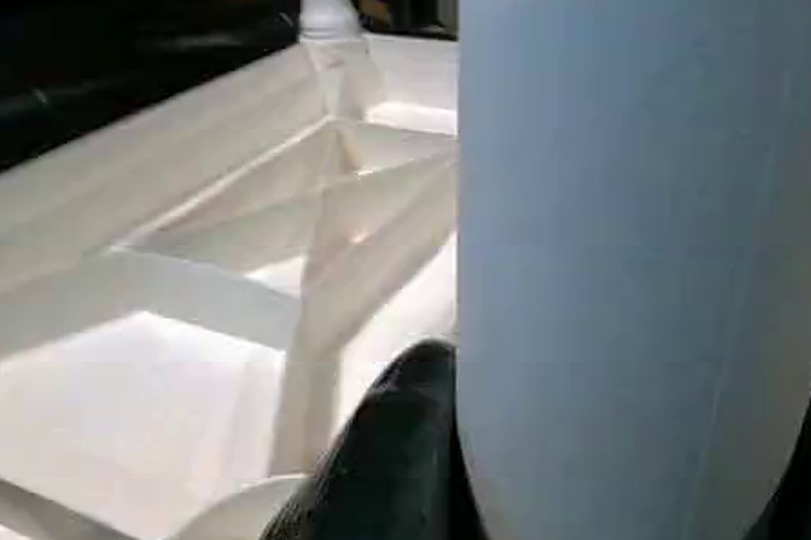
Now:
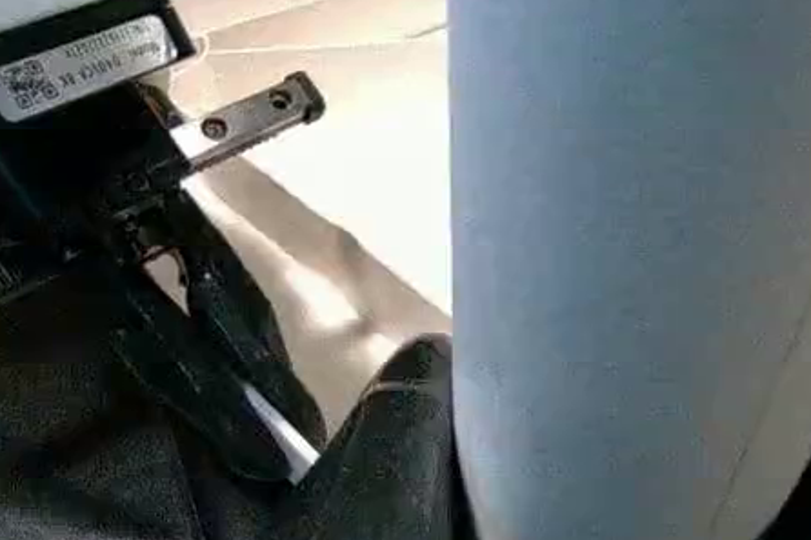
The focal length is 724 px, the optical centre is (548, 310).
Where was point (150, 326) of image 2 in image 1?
out of view
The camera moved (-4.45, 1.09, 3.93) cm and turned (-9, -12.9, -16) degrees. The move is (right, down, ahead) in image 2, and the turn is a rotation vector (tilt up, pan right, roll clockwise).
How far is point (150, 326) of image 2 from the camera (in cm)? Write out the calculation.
Same point in image 1: out of view, so can't triangulate
Depth by eye ~ 18.7 cm
